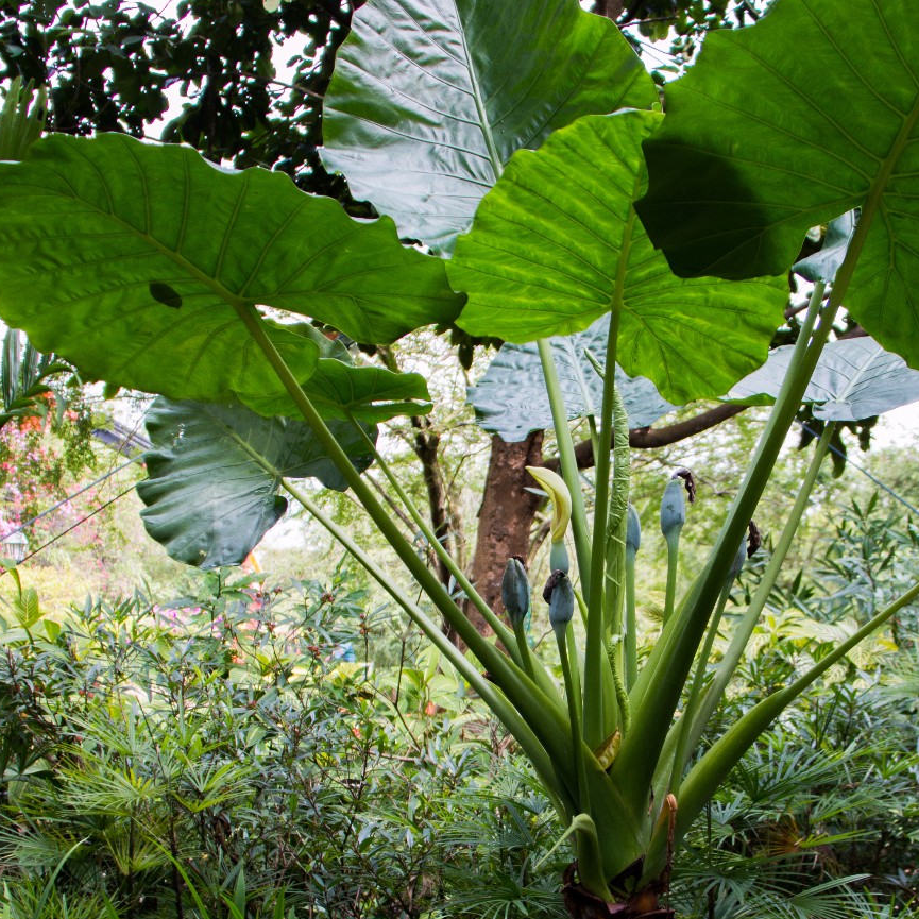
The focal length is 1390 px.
Can you tell how far point [417, 165] is from the camera?
(A) 12.09 m
(B) 2.74 m
(C) 5.76 m
=> B
Depth of the thick green stalk at [716, 567] from the viewer?
(A) 2.08 m
(B) 4.03 m
=> A
Looking at this photo, what's the depth of point [715, 882]?
(A) 5.59 m
(B) 2.83 m
(C) 21.74 m
(D) 11.02 m
=> B
